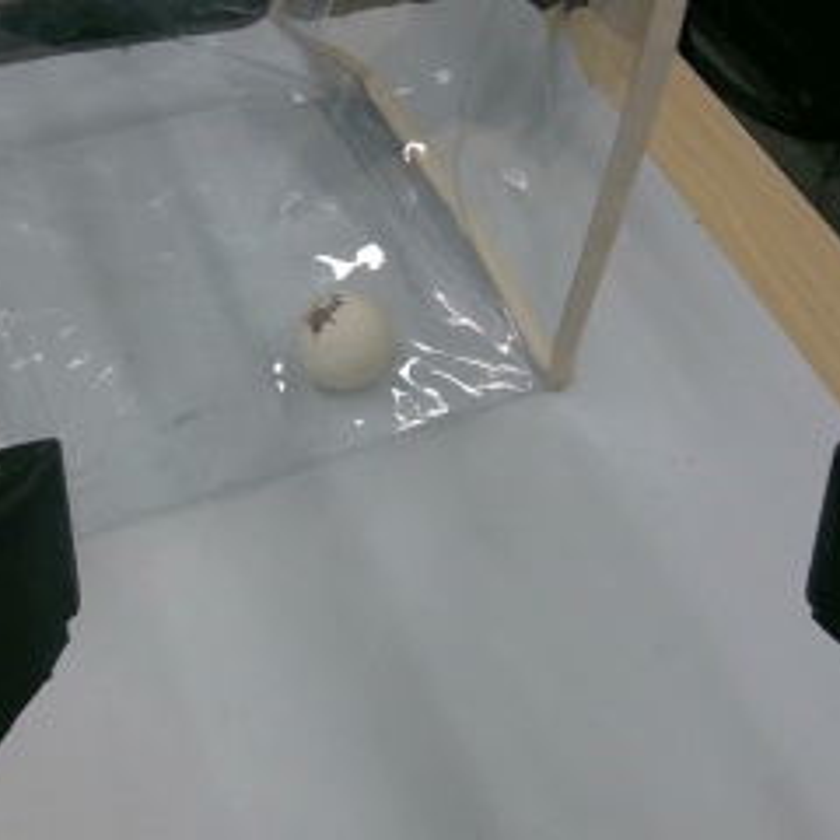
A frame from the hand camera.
Is the ball narrow enough for the jaws at an opening of 30mm? (yes/no)
no
Would a person carrying the bag near (162, 246) over to the ball have to move it toward the right or the left side of the photo?
right
